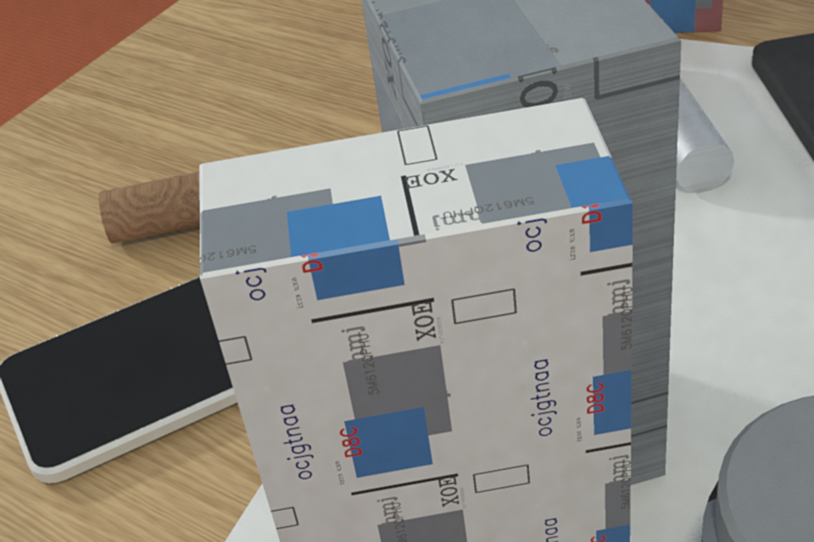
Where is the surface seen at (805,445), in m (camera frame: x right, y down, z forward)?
(0.102, 0.045, 0.310)

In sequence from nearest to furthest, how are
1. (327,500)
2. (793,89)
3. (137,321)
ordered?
(327,500), (137,321), (793,89)

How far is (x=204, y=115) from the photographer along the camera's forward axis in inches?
25.68

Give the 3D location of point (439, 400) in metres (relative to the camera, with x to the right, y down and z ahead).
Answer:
(0.007, 0.030, 0.278)

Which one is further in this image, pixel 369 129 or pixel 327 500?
pixel 369 129

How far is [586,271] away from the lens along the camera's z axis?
0.259 metres

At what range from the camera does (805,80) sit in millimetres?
588

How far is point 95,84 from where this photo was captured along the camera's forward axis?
0.691 m

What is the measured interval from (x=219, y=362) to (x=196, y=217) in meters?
0.096

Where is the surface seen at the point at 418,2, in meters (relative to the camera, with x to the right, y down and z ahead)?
(0.003, -0.077, 0.348)

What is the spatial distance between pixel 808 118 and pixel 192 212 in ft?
0.948

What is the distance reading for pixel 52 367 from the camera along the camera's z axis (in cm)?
50.1

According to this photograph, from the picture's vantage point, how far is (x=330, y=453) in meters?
0.285

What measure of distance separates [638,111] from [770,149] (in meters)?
0.265

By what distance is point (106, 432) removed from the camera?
470 millimetres

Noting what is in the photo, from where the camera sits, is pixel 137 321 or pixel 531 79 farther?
pixel 137 321

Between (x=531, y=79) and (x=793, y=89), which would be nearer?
(x=531, y=79)

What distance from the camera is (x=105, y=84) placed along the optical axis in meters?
0.689

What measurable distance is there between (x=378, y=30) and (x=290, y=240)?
0.115 meters

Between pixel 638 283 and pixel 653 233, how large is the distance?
0.019 meters

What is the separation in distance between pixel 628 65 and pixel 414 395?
108 millimetres

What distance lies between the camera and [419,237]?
0.247m

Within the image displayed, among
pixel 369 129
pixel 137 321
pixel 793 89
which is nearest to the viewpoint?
pixel 137 321
